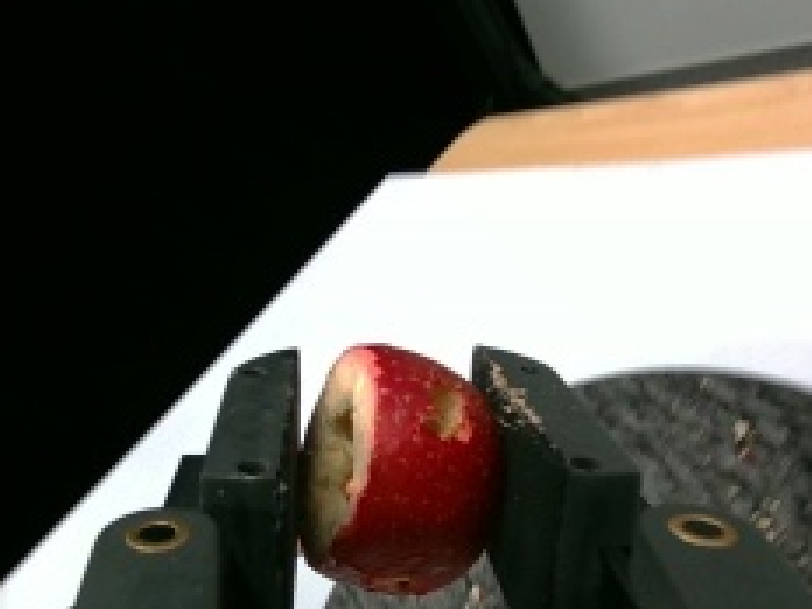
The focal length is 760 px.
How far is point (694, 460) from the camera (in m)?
0.250
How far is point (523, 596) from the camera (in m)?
0.083
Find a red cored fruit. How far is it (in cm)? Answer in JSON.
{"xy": [400, 470], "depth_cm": 8.6}
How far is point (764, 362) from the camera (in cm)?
28.0
